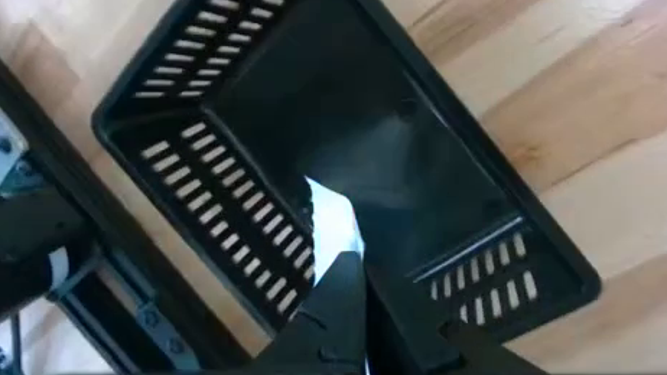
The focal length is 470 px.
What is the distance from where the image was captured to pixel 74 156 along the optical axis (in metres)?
0.245

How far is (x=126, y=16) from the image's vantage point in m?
0.213

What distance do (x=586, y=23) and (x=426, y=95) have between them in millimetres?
60

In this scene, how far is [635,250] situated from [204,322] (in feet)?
0.681

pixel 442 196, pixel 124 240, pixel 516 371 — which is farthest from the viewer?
pixel 124 240

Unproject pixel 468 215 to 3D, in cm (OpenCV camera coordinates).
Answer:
(5.7, 1.2, 19.8)

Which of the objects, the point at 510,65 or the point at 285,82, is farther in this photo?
the point at 285,82

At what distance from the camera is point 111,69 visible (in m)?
0.225

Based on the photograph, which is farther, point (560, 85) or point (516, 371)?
point (560, 85)

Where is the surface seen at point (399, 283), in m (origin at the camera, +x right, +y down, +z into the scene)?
(0.013, 0.019, 0.090)

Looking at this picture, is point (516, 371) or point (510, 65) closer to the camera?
point (516, 371)

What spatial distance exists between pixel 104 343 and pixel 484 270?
0.216m

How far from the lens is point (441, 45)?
18.1 centimetres

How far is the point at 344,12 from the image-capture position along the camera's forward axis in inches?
7.28

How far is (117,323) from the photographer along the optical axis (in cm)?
26.6

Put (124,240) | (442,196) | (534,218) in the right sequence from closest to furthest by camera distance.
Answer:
(534,218) < (442,196) < (124,240)

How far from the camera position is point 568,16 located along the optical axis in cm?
16.6

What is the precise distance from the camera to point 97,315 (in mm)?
263

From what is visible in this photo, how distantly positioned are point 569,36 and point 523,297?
0.094m

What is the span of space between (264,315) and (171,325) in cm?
8.5

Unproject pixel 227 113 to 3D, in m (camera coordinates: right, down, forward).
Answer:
(-0.048, -0.034, 0.213)

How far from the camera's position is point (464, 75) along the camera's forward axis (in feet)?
0.597

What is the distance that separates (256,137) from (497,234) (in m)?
0.113
